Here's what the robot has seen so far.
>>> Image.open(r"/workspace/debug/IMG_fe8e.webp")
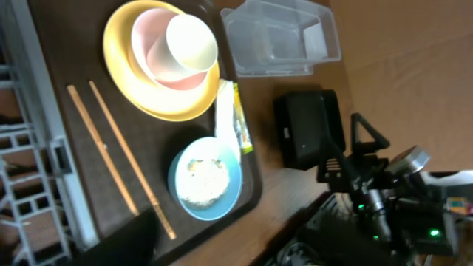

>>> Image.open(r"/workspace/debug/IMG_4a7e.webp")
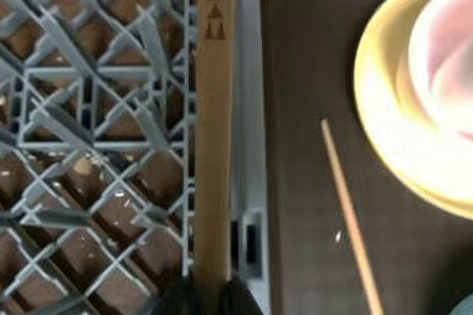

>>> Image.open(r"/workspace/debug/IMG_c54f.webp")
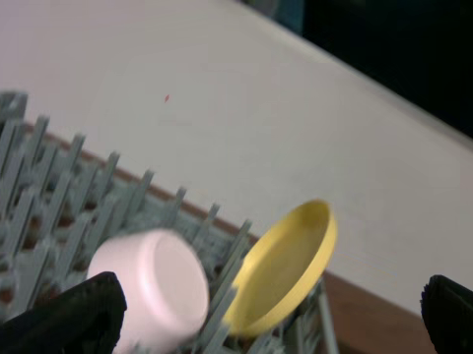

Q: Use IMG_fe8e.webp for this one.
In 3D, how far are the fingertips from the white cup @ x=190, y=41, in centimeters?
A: 26.9 centimeters
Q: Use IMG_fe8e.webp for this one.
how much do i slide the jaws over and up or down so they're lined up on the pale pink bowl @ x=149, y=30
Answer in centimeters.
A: 12.0 centimeters left / 5.6 centimeters up
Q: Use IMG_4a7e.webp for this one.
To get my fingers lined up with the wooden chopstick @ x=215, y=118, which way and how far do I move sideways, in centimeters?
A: 0.2 centimeters right
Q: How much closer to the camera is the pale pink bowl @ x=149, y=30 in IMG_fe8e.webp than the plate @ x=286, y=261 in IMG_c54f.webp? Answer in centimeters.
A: 7.4 centimeters
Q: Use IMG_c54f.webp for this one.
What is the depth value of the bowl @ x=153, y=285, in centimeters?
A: 25.3 centimeters
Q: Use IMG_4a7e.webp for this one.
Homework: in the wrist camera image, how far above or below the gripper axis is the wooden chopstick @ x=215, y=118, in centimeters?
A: 4.1 centimeters up
